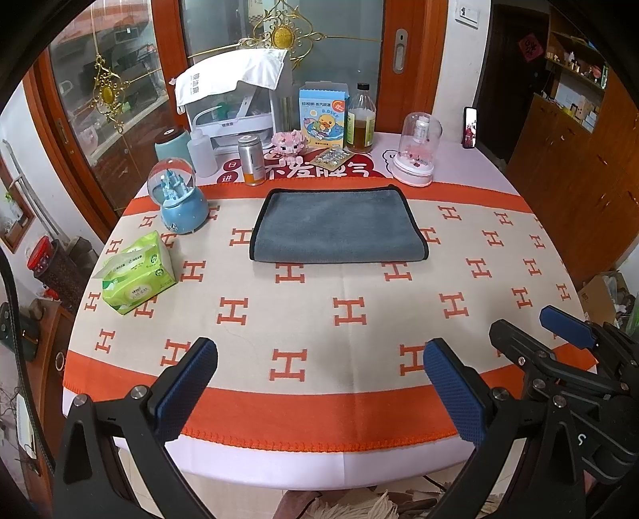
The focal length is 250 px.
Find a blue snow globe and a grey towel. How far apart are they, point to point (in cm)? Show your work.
Blue snow globe: pixel (171, 186), depth ≈ 37.8 cm
Grey towel: pixel (356, 226), depth ≈ 43.2 cm
Difference in the image plane ≈ 34.6 cm
Depth difference = 43.2 − 37.8 = 5.4 cm
Total distance = √(difference in the image plane² + depth difference²) = √(34.6² + 5.4²) = 35.0 cm
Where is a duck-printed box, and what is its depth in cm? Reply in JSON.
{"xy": [322, 100], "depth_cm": 51.2}
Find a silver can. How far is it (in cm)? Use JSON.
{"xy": [249, 145], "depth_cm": 44.9}
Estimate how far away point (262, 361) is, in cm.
30.7
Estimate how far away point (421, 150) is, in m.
0.47
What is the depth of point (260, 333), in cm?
32.9
